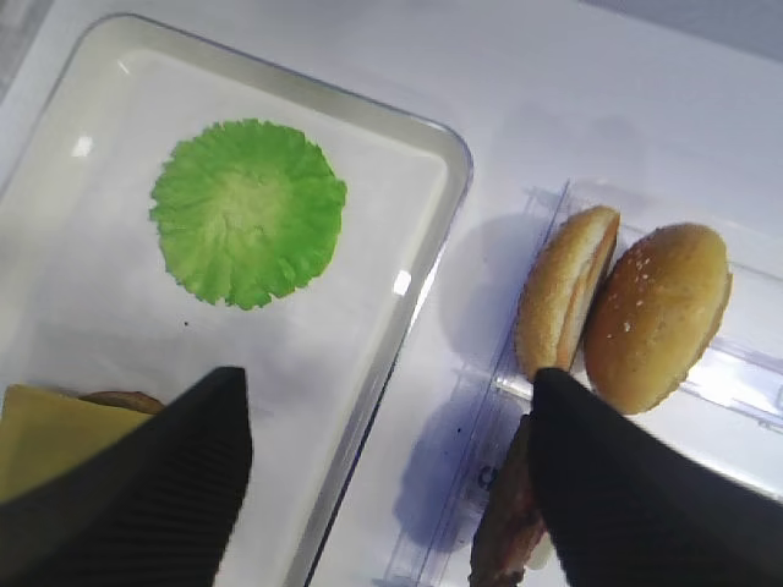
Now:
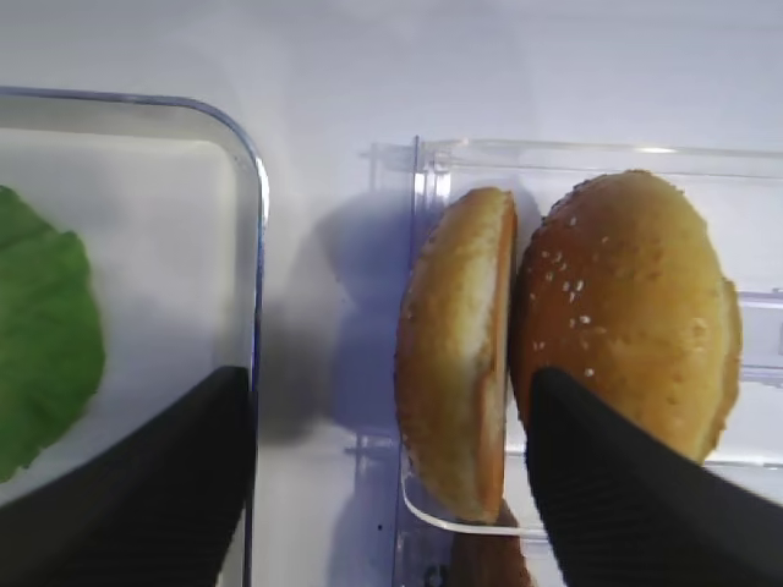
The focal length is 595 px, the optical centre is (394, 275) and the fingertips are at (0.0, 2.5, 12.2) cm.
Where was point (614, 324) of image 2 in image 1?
[661, 278]
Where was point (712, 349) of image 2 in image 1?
[711, 297]
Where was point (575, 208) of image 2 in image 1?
[655, 232]
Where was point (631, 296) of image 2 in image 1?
[674, 265]
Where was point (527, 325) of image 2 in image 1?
[608, 289]
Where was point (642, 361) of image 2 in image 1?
[671, 296]
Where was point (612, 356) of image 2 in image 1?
[655, 293]
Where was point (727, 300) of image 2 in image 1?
[726, 280]
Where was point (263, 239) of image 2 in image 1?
[457, 211]
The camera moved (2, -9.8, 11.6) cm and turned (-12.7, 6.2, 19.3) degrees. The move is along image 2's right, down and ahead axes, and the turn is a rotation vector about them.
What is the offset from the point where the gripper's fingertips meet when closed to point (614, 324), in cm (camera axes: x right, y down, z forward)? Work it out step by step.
Same point in image 1: (661, 278)
Lens distortion: small
Without the rotation = (661, 278) rotated by (12.7, -6.2, -19.3) degrees = (561, 70)
Disparity in y = 70 - 324 = -254 px
Pixels from centre = 70 - 275 = -205 px
Depth = (focal length * move down - pixels from centre * move ahead) / disparity = (595 * (-9.8) - (-205) * 11.6) / (-254) = (-5831 - (-2378)) / (-254) = -3453 / (-254) = 13.6 cm
Right of the camera = (x - centre x) * depth / focal length = (614 - 394) * 13.6 / 595 = 5.0 cm
Down from the camera = (y - centre y) * depth / focal length = (324 - 275) * 13.6 / 595 = 1.1 cm
From the fingertips = (right, down, depth) - fingertips = (5.0, 1.1, 13.6) - (0.0, 2.5, 12.2) = (5.0, -1.4, 1.4) cm
If I closed now, would that point be between the fingertips? no
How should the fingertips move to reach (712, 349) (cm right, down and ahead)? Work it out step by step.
Same point in image 1: (711, 297)
Lens distortion: small
Without the rotation = (711, 297) rotated by (12.7, -6.2, -19.3) degrees = (611, 73)
Disparity in y = 73 - 349 = -276 px
Pixels from centre = 73 - 275 = -202 px
Depth = (focal length * move down - pixels from centre * move ahead) / disparity = (595 * (-9.8) - (-202) * 11.6) / (-276) = (-5831 - (-2343.2)) / (-276) = -3487.8 / (-276) = 12.6 cm
Right of the camera = (x - centre x) * depth / focal length = (712 - 394) * 12.6 / 595 = 6.7 cm
Down from the camera = (y - centre y) * depth / focal length = (349 - 275) * 12.6 / 595 = 1.6 cm
From the fingertips = (right, down, depth) - fingertips = (6.7, 1.6, 12.6) - (0.0, 2.5, 12.2) = (6.7, -0.9, 0.4) cm
If I closed now, would that point be between the fingertips? no
